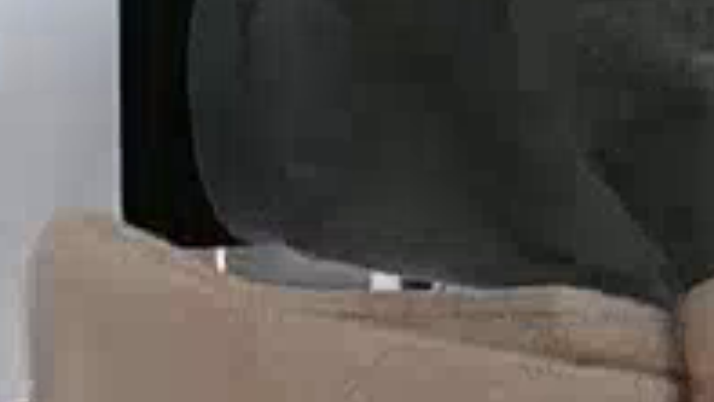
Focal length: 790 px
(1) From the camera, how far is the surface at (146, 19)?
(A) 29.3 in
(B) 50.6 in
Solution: A
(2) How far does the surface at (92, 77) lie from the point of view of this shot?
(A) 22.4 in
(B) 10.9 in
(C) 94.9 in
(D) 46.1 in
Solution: A
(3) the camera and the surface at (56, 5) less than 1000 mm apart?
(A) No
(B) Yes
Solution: B
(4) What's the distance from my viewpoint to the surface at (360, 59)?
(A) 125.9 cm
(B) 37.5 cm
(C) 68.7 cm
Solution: C
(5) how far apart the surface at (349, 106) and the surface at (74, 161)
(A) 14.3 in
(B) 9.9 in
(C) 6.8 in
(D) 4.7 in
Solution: B
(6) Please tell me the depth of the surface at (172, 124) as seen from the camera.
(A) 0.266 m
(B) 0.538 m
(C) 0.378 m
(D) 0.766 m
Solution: D
